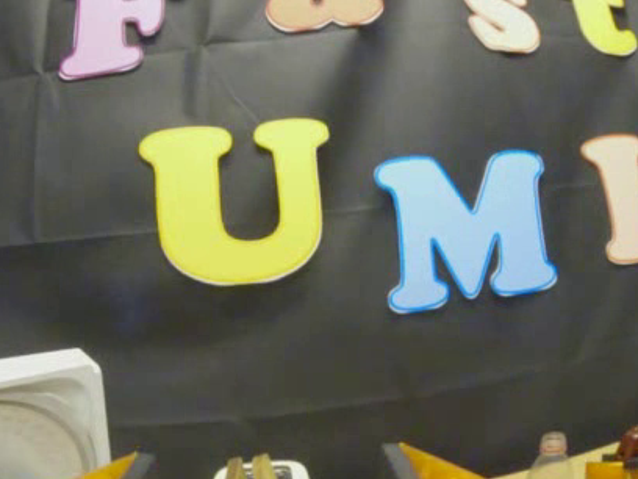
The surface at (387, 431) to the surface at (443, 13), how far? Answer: 99.2 cm
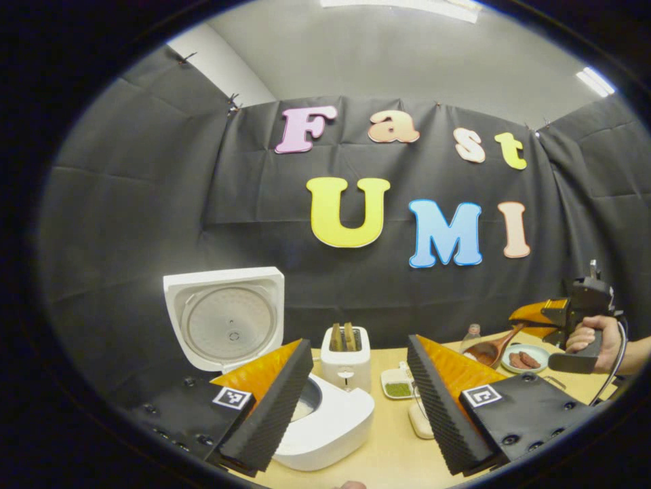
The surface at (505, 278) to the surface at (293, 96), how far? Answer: 298.4 cm
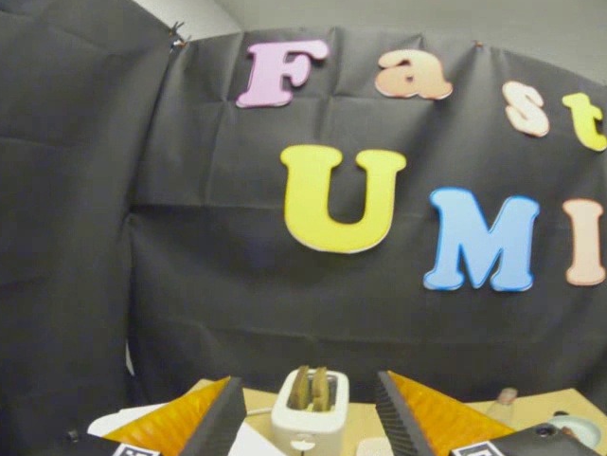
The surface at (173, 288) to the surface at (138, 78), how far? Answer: 87.2 cm
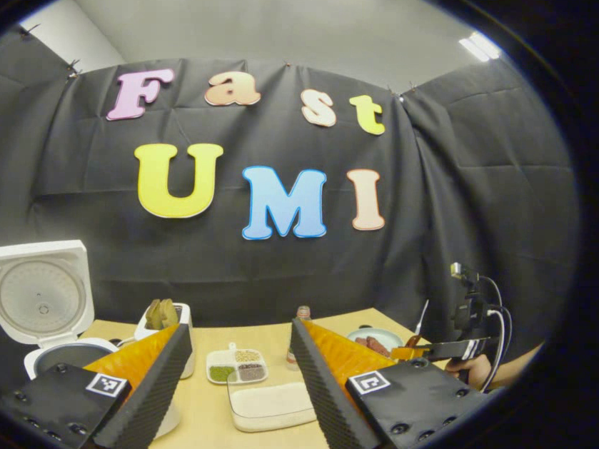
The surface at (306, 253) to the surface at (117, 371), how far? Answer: 90.5 cm
